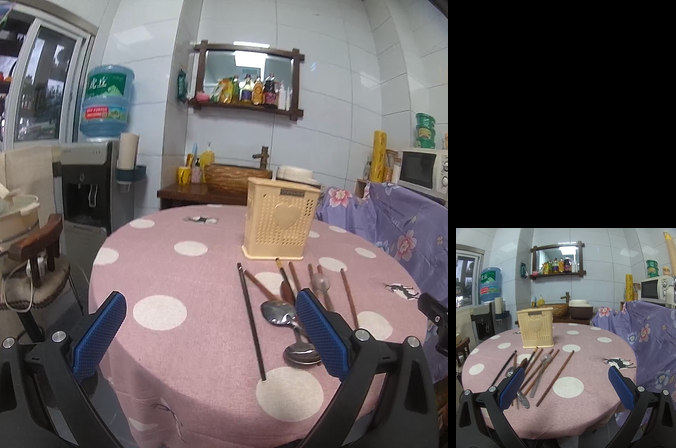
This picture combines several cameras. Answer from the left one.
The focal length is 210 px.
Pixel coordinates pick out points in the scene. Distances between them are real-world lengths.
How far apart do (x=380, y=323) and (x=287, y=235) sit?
25.4 cm

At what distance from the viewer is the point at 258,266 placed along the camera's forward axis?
1.311ft

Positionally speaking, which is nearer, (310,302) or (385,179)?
(310,302)

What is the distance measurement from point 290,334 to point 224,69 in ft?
5.258

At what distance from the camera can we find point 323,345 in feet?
0.242

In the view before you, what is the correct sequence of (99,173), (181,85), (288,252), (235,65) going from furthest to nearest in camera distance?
1. (235,65)
2. (181,85)
3. (99,173)
4. (288,252)

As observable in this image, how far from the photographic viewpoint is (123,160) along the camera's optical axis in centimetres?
85.4

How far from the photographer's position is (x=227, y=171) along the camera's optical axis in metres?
1.022

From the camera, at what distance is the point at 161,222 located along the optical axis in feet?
1.926

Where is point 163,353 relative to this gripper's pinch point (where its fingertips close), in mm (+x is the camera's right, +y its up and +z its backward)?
(-54, -98, -58)

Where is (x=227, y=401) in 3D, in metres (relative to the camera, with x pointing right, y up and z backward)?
(0.006, -0.160, -0.141)

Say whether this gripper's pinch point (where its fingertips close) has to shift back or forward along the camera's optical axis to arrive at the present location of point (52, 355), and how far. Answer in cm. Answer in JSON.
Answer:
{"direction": "back", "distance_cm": 8.4}

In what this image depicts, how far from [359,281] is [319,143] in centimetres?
123.9

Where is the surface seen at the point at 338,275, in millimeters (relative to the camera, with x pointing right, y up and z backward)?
(241, -105, -386)

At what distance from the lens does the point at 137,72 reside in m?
0.906

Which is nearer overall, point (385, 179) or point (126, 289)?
point (126, 289)

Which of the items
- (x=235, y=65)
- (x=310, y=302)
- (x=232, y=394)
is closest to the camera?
(x=310, y=302)

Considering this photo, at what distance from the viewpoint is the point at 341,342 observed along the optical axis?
0.206 feet

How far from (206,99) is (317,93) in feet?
2.621

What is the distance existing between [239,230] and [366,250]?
404 mm

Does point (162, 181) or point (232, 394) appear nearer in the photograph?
point (232, 394)

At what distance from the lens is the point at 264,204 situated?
38.9cm

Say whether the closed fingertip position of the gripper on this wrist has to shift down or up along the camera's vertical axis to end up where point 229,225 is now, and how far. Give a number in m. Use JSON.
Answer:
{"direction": "up", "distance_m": 0.036}

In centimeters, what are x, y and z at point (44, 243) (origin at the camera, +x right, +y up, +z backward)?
(-41.8, -4.2, -36.0)

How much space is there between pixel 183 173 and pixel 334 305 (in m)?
1.172

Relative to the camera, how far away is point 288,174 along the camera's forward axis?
3.124 feet

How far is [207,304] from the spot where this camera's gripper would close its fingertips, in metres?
0.168
